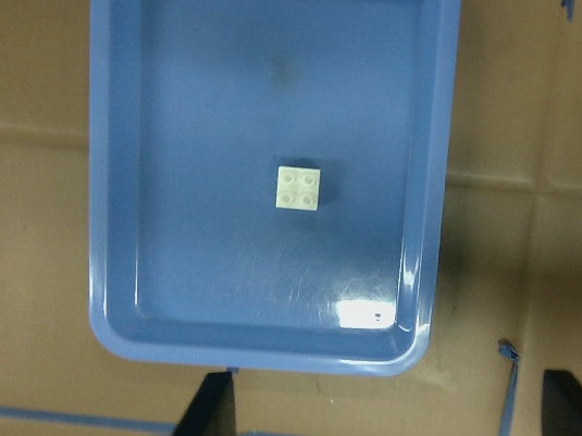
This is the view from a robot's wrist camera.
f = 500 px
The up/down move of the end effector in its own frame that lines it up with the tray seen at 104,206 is 2.6 cm up.
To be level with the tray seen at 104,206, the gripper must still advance 22.9 cm.
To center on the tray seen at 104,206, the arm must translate left.
